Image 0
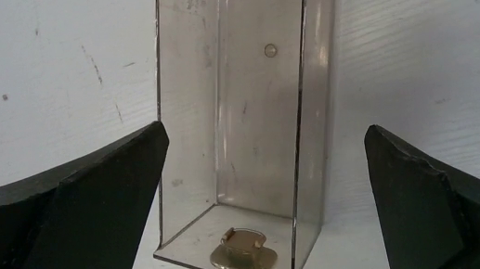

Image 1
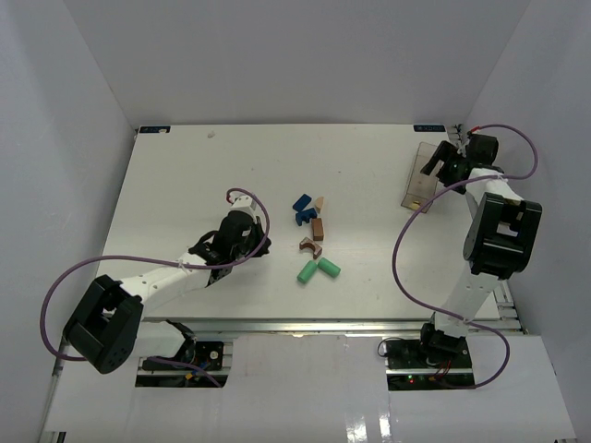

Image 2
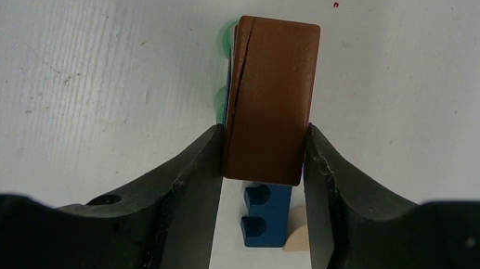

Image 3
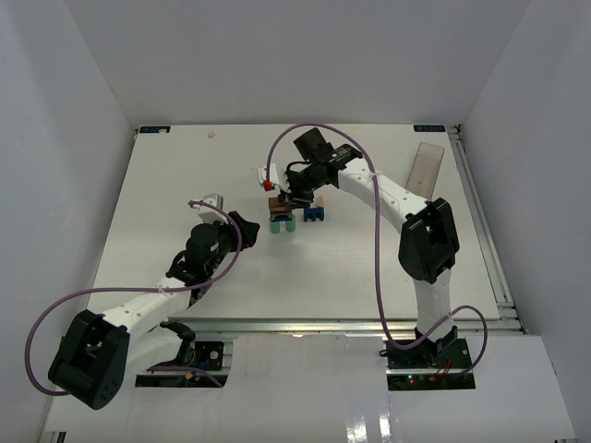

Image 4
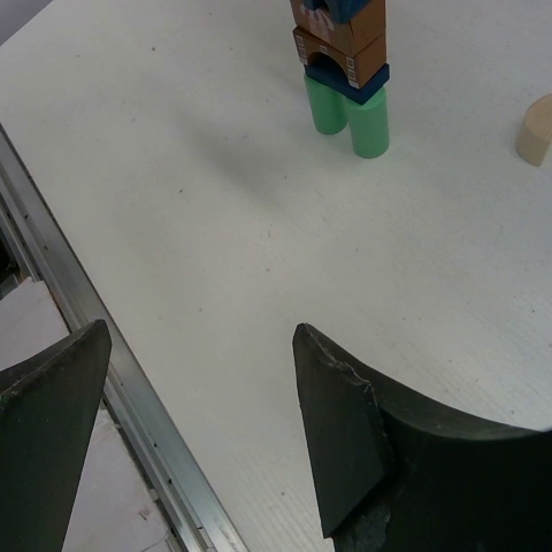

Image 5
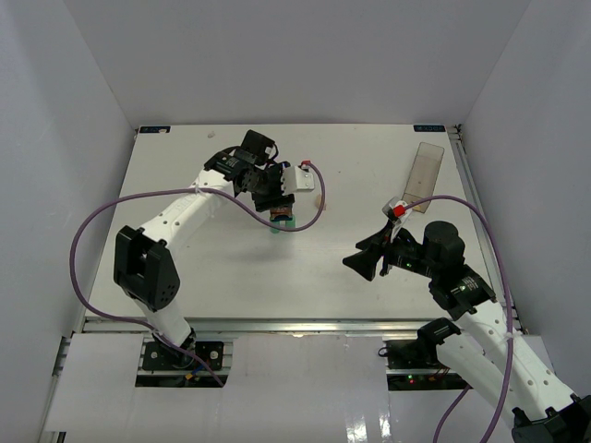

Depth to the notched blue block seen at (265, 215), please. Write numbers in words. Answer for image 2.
Two hundred sixty-three millimetres
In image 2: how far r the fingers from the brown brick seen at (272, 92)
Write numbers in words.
Twenty-six millimetres
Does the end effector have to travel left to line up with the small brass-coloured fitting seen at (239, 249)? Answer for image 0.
Yes
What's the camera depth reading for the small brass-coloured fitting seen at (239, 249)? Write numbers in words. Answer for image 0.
Two hundred nine millimetres
